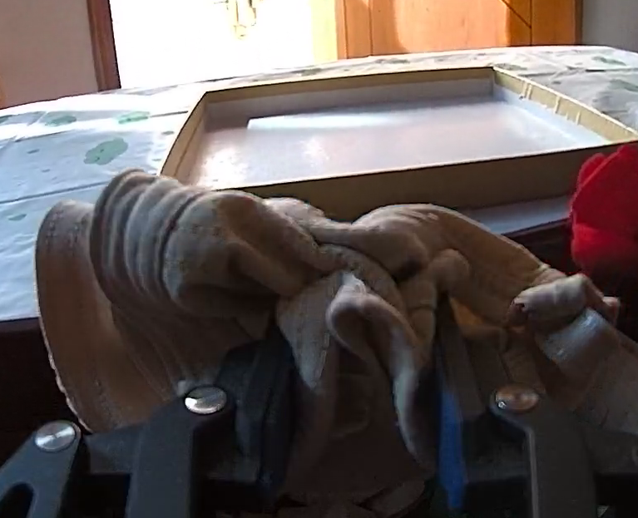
Camera-to-point at <631, 26> range in cm? 89 cm
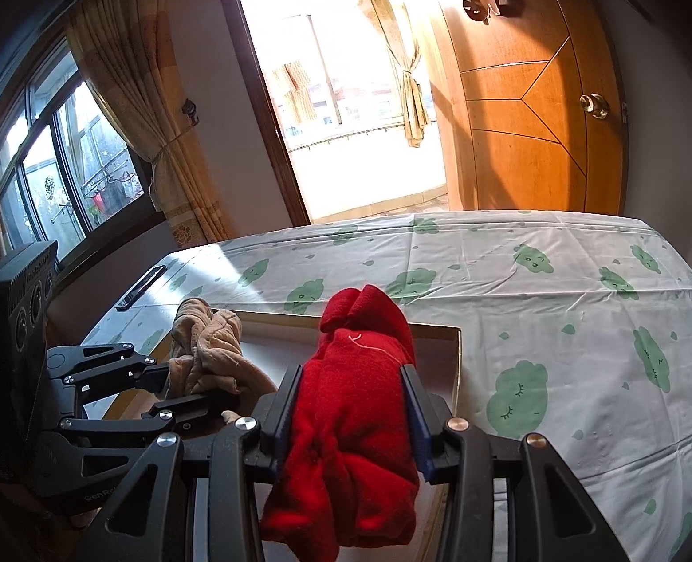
Camera-to-point at <291, 310> range in cm? 29 cm
